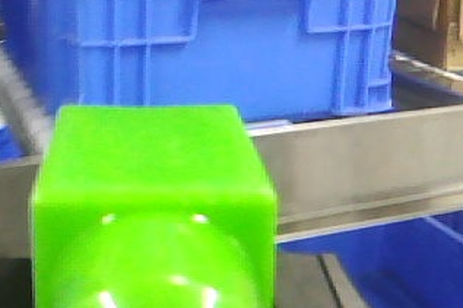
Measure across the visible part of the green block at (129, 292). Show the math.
Actual size ≈ 3.0 cm
Endpoints: (33, 294), (273, 290)
Apparent size = sqrt((273 - 33)^2 + (294 - 290)^2) = 240 px
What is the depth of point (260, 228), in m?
0.091
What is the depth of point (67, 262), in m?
0.088
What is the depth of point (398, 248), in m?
1.563
